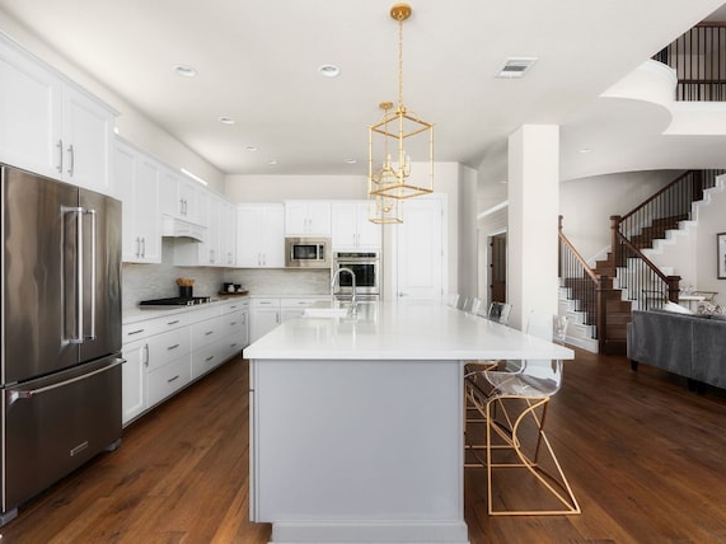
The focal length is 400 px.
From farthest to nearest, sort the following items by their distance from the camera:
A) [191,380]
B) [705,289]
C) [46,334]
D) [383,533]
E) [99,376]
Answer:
1. [705,289]
2. [191,380]
3. [99,376]
4. [46,334]
5. [383,533]

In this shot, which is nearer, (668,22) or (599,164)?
(668,22)

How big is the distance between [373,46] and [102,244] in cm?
223

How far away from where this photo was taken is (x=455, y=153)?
544 cm

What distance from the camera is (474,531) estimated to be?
74.2 inches

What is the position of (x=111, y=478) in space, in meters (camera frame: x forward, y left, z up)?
(2.42, 1.48, -1.22)

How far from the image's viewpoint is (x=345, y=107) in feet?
12.9

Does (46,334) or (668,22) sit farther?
(668,22)

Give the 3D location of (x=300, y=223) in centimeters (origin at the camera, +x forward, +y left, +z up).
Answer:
(635, 97, 77)

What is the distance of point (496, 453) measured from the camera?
268 cm

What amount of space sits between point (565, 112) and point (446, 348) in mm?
3364

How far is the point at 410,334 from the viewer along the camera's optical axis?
2182 mm

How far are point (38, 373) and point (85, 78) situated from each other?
251 cm

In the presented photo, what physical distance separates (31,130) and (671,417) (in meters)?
4.92

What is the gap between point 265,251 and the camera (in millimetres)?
6442

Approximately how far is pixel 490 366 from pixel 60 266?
10.3 ft

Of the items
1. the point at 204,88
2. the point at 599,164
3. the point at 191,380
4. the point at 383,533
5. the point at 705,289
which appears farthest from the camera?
the point at 705,289

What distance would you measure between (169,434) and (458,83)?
11.9 feet

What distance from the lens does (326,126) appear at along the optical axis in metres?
4.44

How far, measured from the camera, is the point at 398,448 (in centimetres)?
182

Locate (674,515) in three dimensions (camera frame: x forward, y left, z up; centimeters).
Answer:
(199, -156, -122)

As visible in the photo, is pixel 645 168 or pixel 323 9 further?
pixel 645 168

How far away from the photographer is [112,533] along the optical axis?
1.91 m
